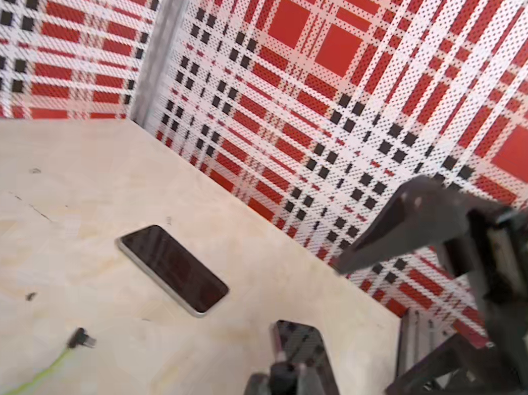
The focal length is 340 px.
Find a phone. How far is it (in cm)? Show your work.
Location: (149, 246)
Edges: (135, 232), (214, 305)
Span in the image = √((214 - 135)² + (305 - 232)²) = 108 px
Real span ≈ 14.6 cm
Depth = focal length × real span / span in the image = 340 × 14.6 / 108 = 46.0 cm
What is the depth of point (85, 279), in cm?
37.4
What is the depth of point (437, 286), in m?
0.655
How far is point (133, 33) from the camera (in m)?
0.718
